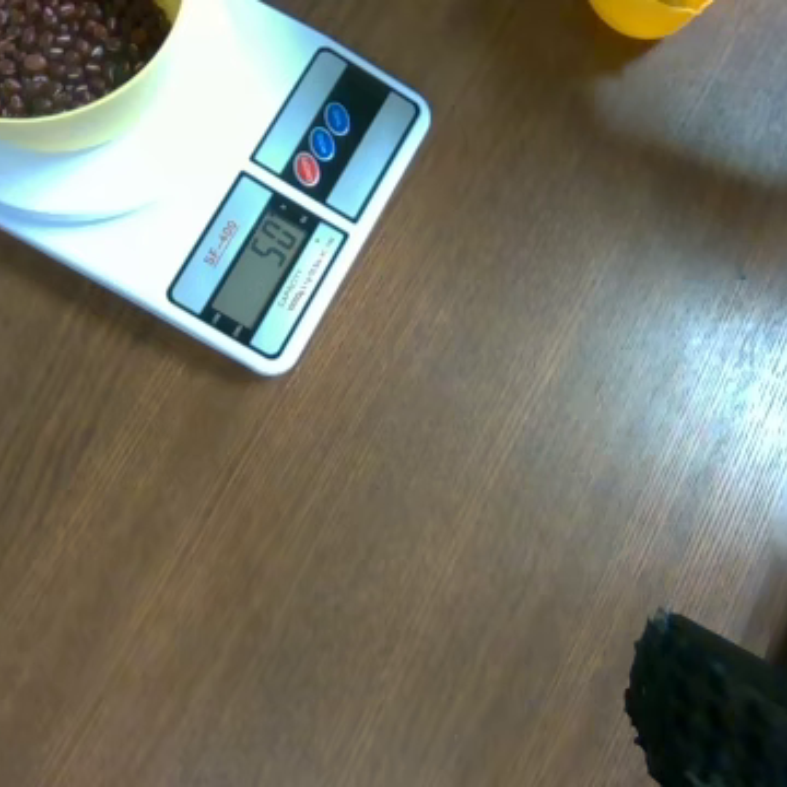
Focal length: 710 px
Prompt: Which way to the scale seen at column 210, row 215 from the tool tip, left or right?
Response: Left.

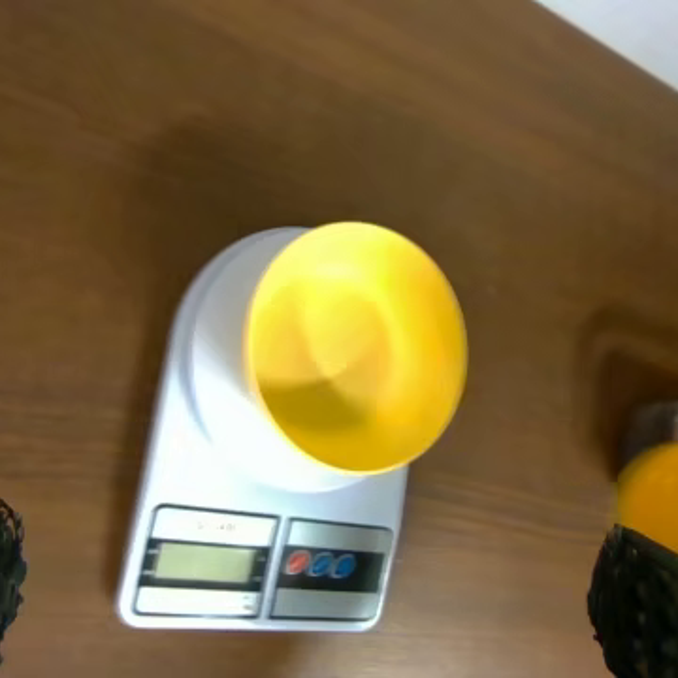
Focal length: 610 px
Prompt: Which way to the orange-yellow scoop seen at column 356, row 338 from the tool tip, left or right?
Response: Right.

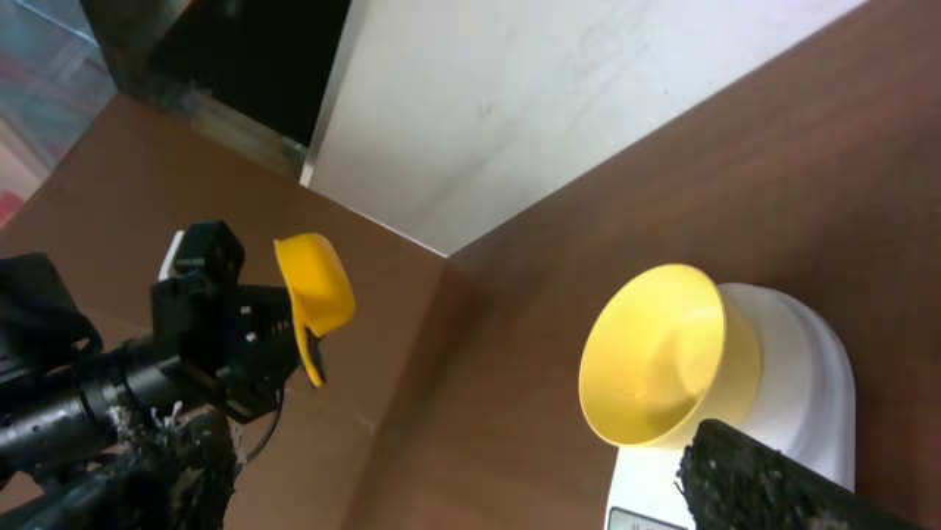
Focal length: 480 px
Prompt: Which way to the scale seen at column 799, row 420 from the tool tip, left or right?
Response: Right.

